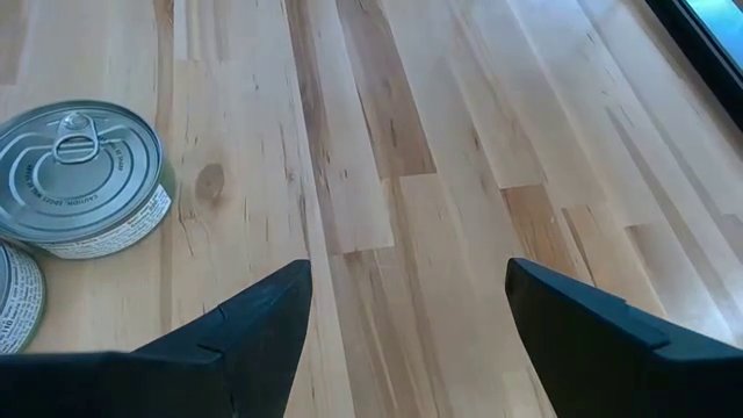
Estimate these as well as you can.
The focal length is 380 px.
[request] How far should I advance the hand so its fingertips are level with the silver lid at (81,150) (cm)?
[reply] Approximately 10.4 cm.
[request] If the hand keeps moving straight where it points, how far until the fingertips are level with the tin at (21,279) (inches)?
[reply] 2.3 in.
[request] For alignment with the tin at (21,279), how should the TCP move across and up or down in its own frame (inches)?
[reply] The gripper should go 7.1 in to the left and 1.5 in down.
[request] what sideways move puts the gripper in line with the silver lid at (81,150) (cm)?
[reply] Looks like 17.2 cm to the left.
